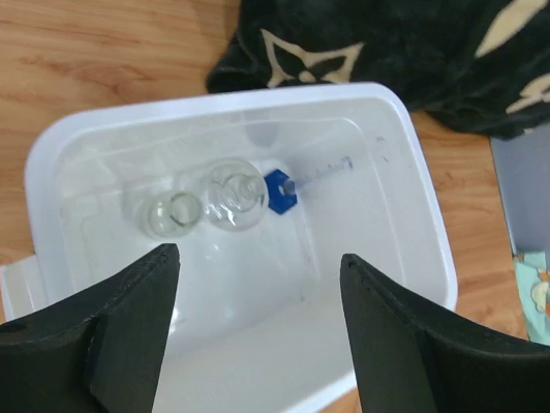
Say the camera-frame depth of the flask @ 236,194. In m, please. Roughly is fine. 0.41m.
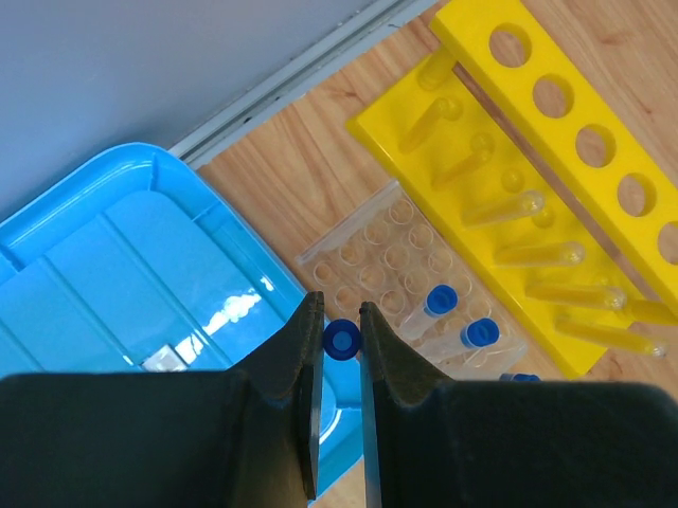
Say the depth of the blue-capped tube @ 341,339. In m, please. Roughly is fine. 0.13m.
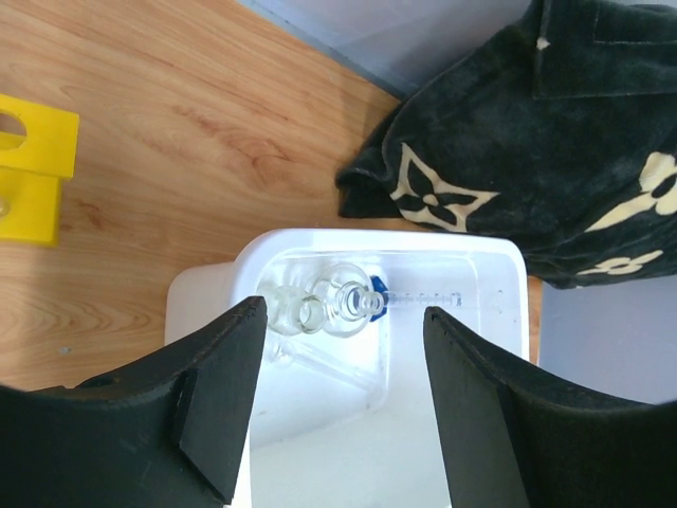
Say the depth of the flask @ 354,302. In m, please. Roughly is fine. 0.42m.
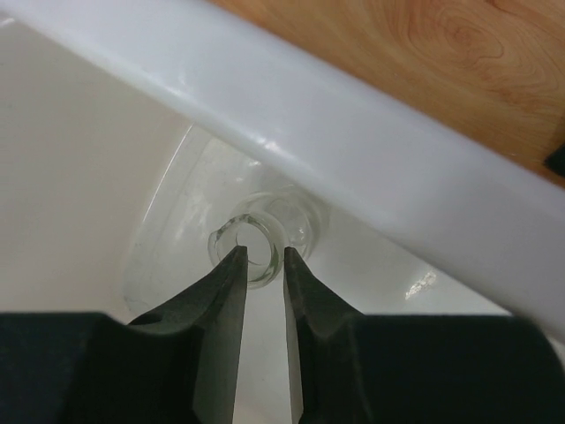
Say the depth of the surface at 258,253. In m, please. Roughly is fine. 0.16m.
